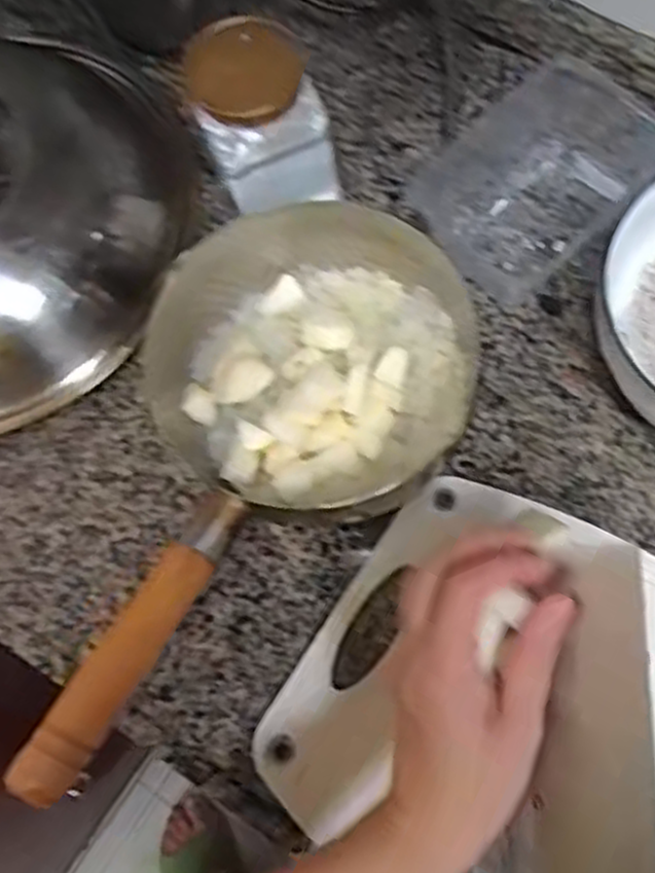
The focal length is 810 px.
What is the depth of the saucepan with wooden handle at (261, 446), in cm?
49.7
